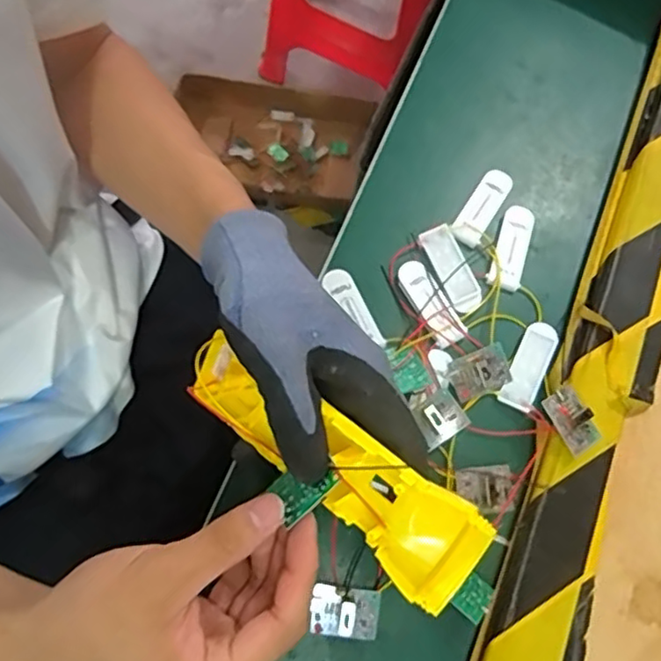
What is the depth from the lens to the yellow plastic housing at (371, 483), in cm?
30.1
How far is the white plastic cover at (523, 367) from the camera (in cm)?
38.6
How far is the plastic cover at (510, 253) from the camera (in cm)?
41.2
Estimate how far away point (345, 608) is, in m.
0.327
